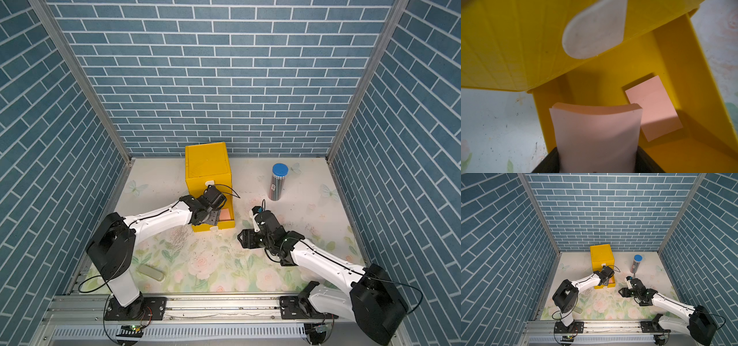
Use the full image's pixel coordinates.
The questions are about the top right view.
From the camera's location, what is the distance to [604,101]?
0.163 m

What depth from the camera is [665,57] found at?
5.55 inches

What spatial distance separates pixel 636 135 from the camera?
79mm

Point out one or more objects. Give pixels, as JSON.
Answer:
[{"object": "open yellow plastic drawer", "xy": [678, 67]}]

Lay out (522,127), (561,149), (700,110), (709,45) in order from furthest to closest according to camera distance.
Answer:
1. (522,127)
2. (709,45)
3. (700,110)
4. (561,149)

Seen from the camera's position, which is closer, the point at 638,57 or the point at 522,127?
the point at 638,57

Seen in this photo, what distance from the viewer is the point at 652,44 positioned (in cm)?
15.4

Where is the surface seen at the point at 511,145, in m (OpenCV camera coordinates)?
(-0.172, 0.100, 0.196)

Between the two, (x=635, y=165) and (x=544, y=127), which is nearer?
(x=635, y=165)

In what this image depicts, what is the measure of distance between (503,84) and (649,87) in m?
0.175

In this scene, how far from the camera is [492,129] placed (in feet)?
0.678

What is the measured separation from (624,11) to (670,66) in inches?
4.86

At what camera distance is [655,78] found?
14.7 cm

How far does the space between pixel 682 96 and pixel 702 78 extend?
0.142ft

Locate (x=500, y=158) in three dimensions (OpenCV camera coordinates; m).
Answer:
(-0.200, 0.128, 0.200)

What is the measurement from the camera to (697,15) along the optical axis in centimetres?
14.6

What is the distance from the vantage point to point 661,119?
0.472ft

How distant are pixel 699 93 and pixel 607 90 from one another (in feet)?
0.359
